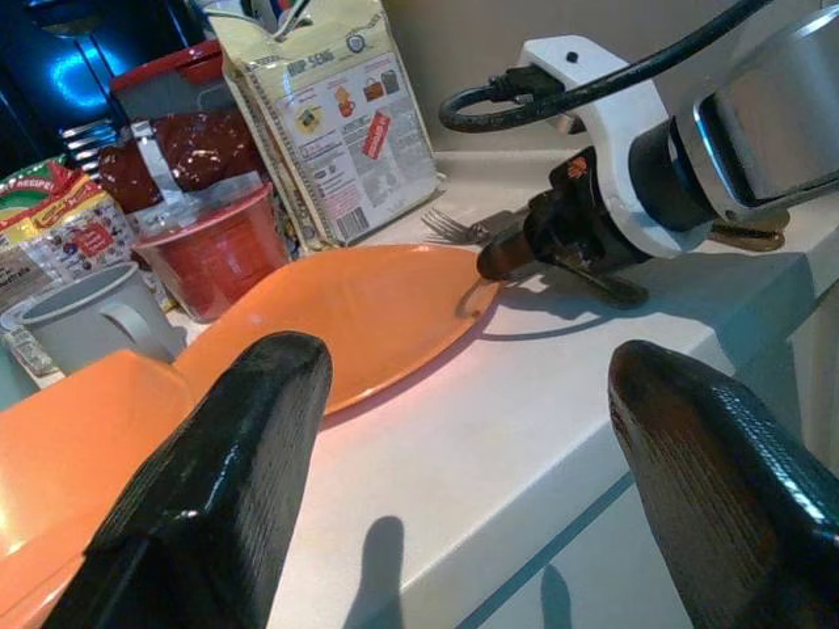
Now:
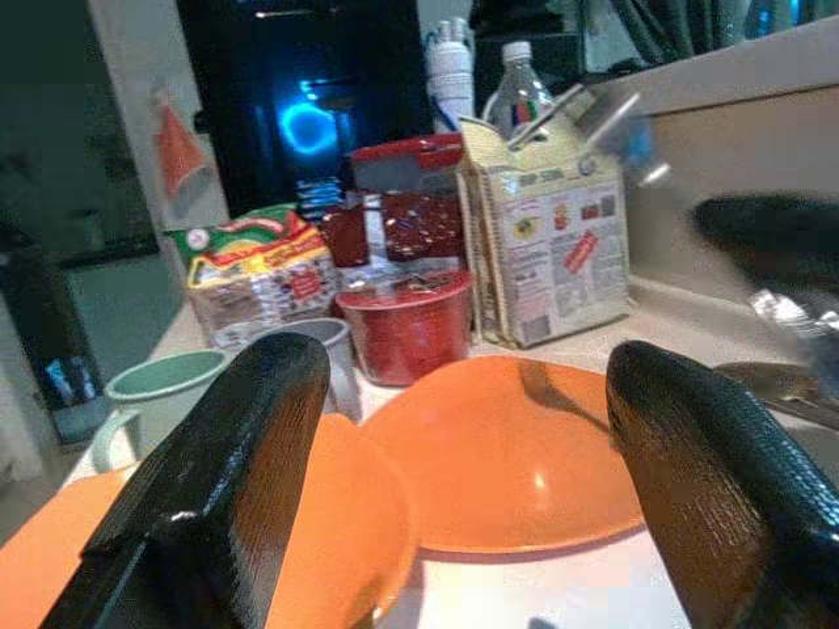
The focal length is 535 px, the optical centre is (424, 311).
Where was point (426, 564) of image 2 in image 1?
hidden
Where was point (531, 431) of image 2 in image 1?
[350, 317]
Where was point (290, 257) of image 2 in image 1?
[64, 213]
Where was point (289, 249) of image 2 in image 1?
[61, 205]
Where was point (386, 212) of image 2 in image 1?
[162, 140]
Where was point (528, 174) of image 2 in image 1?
[296, 62]
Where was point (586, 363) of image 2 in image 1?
[404, 243]
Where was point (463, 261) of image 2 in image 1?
[265, 174]
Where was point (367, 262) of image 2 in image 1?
[161, 199]
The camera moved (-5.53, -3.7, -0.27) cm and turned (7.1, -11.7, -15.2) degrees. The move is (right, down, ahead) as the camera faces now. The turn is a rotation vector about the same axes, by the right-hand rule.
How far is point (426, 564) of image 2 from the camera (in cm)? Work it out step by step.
In image 1: hidden, so can't triangulate
Depth by eye ≈ 26.4 cm
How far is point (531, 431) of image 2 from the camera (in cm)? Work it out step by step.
In image 1: (350, 317)
Lens distortion: small
Without the rotation = (350, 317) rotated by (-7.1, 11.7, 15.2) degrees = (451, 378)
Shift in x = 451 - 531 = -80 px
Pixels from centre = 451 - 424 = 27 px
Depth = (focal length × move right - pixels from centre × move ahead) / shift = (535 × (-5.53) - 27 × (-0.27)) / (-80) = (-2958.55 - (-7.29)) / (-80) = -2951.26 / (-80) = 36.9 cm
